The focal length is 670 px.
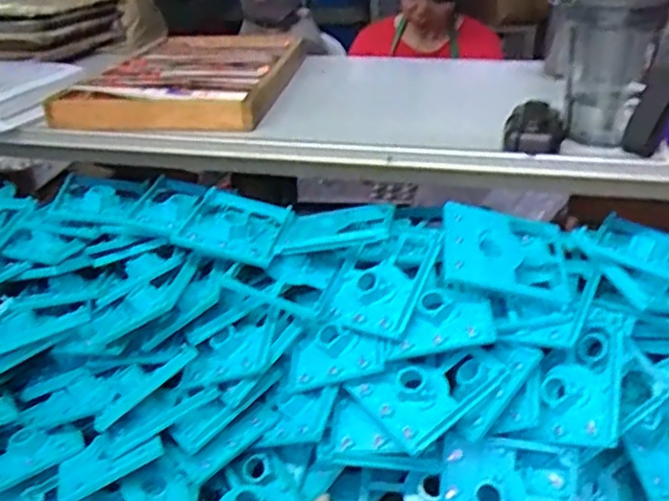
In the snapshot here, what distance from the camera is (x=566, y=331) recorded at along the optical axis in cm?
58.8

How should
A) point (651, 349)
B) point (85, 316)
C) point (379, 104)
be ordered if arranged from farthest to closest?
point (379, 104) > point (85, 316) > point (651, 349)

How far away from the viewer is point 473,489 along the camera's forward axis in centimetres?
59.7

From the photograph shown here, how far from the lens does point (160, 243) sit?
715 millimetres

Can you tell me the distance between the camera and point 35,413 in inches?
28.13

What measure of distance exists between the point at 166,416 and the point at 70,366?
14.9 centimetres

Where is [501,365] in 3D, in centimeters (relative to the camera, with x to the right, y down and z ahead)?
(14.9, 10.3, 59.9)

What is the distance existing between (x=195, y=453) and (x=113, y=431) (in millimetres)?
79

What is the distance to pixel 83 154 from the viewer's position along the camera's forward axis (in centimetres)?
73.8

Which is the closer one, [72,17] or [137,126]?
[137,126]

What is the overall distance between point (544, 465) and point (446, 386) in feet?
0.377

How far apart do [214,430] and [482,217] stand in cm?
32.6

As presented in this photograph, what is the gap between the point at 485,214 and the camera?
0.641m

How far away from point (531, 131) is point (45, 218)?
523 millimetres

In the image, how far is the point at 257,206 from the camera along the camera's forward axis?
2.427 ft

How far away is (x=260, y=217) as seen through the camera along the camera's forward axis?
0.720 metres

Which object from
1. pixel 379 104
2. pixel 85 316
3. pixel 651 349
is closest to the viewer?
pixel 651 349

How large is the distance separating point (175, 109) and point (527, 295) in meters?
0.412

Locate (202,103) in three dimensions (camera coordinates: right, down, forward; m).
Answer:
(-0.144, -0.161, 0.730)

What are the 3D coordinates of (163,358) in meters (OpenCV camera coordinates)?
(-0.168, 0.107, 0.662)

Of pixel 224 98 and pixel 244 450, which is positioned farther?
pixel 224 98

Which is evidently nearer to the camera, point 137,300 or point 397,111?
point 137,300

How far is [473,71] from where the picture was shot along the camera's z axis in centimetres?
94.6
